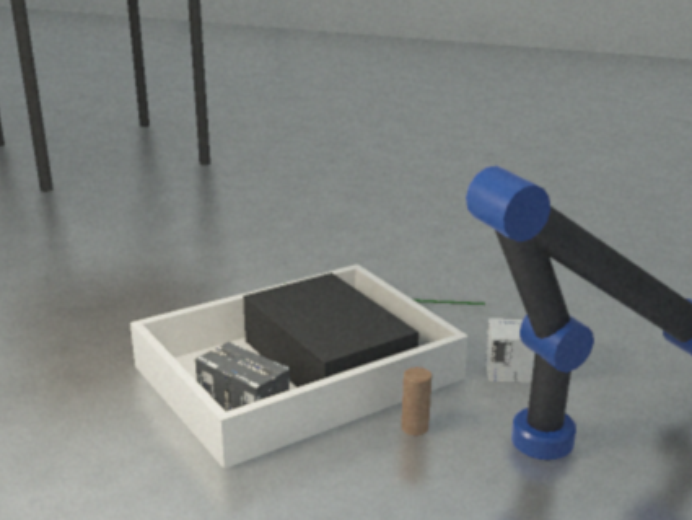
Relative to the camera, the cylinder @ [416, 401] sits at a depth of 118 centimeters.
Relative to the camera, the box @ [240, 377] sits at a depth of 120 centimeters.
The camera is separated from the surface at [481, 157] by 235 centimeters.
